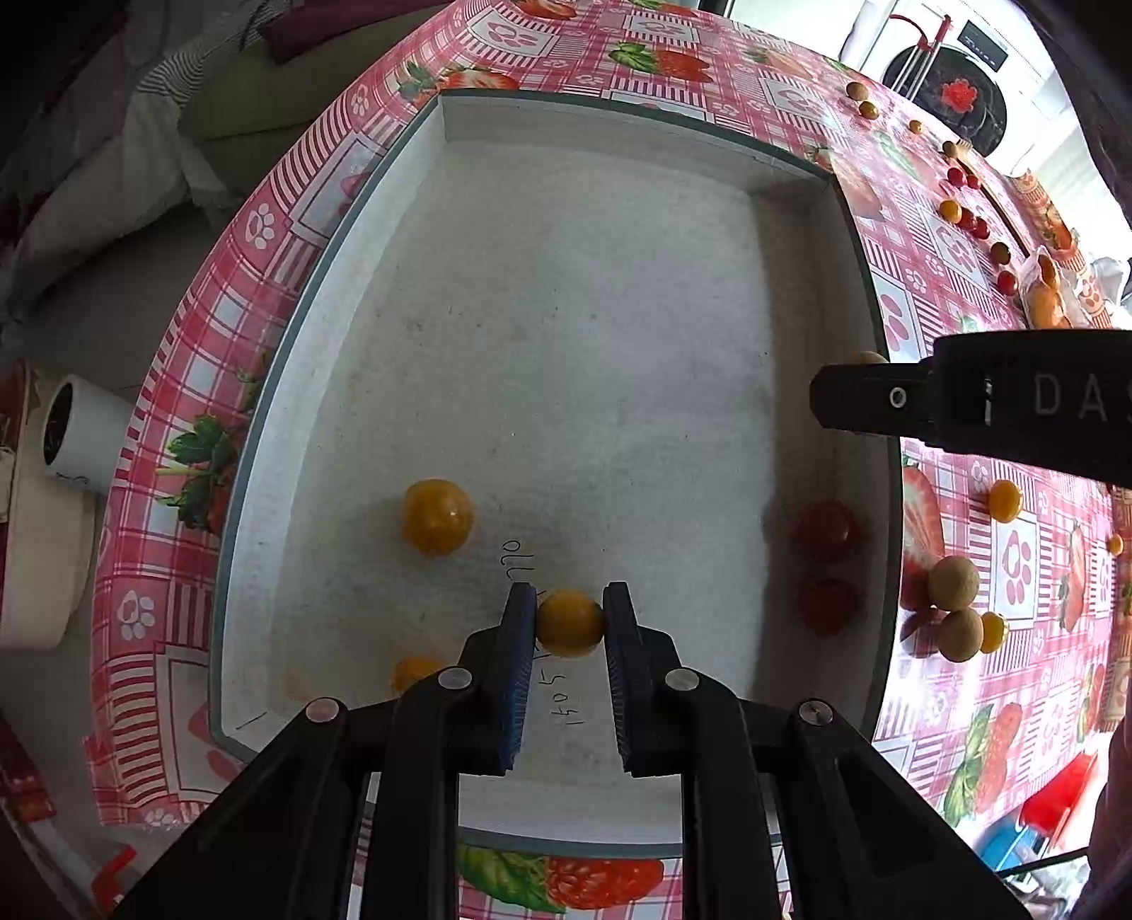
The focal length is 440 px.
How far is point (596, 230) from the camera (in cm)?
16.5
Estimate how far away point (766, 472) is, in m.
0.146
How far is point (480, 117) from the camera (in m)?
0.159
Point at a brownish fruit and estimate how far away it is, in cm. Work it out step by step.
Location: (438, 512)
Edges: (438, 479), (438, 555)
Size in the image = 555 - 479 = 76 px
Actual size: about 2.2 cm
Depth = focal length * actual size / size in the image = 440 * 2.2 / 76 = 12.7 cm
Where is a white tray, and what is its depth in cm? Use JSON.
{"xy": [579, 311], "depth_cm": 15.5}
